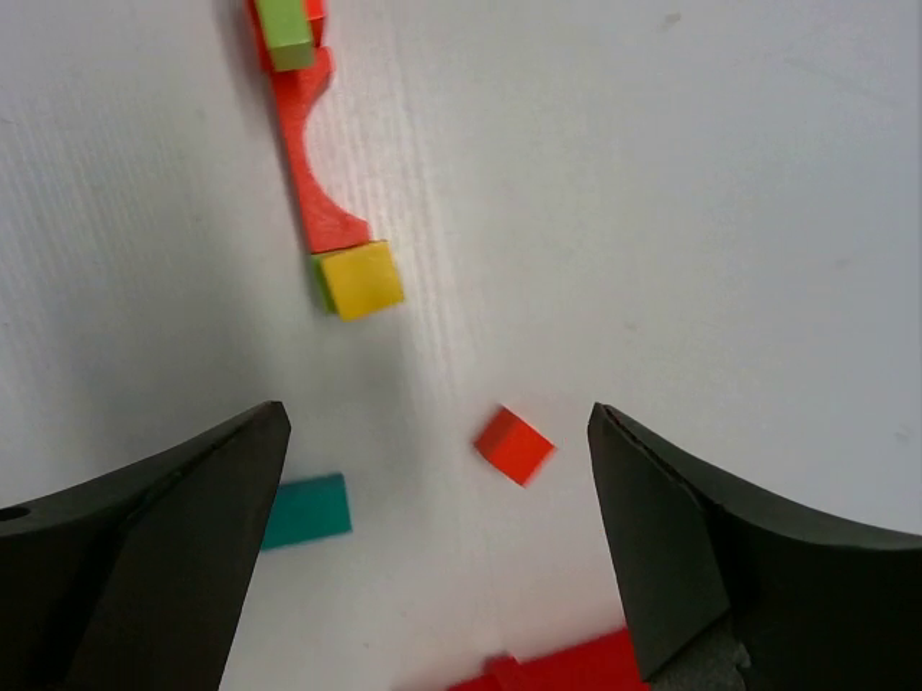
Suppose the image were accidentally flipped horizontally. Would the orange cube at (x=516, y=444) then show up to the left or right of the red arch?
left

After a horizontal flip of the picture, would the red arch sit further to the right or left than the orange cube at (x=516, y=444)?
right

